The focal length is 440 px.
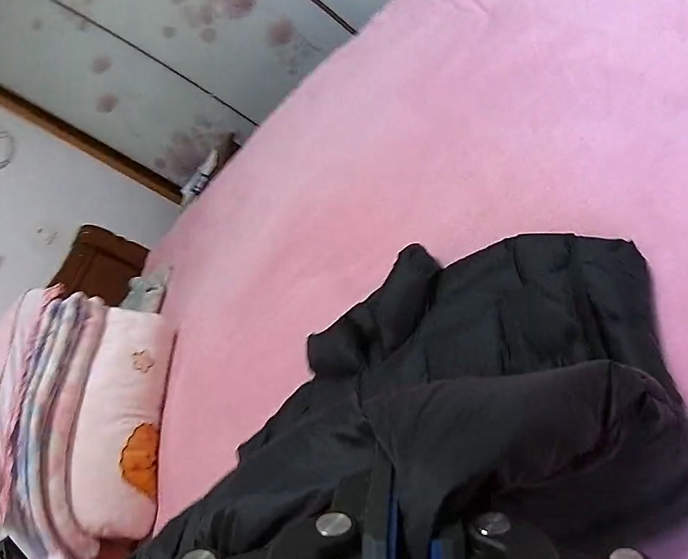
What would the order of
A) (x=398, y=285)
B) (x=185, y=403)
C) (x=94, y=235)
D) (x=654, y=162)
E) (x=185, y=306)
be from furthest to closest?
(x=94, y=235), (x=185, y=306), (x=185, y=403), (x=398, y=285), (x=654, y=162)

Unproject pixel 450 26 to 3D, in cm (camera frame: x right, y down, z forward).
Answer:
(19.5, -52.0, 76.6)

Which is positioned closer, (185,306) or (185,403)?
(185,403)

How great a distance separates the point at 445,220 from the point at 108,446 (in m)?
0.859

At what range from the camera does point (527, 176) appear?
0.440 meters

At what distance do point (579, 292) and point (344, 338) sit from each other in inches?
10.57

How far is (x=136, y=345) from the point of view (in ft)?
3.389

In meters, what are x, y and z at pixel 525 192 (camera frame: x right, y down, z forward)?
(0.190, -0.096, 0.433)

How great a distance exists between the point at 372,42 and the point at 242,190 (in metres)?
0.556

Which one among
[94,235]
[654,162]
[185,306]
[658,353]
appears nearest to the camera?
[658,353]

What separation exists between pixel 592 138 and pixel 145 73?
2.133 metres

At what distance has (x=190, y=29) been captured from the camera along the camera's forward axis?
171.9 centimetres

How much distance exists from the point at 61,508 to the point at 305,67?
1.959m

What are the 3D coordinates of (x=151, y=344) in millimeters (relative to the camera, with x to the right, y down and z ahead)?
(-511, 158, 1069)

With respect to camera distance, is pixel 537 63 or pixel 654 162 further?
pixel 537 63

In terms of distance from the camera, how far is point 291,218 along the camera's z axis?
886 millimetres

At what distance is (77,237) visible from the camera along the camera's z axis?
169.5cm

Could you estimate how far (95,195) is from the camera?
79.32 inches

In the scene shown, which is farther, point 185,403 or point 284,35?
point 284,35

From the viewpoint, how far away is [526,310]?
320mm

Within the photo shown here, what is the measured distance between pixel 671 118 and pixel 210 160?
1990 millimetres

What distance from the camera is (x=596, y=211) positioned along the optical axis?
353 millimetres

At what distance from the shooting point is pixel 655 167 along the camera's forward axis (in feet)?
1.041
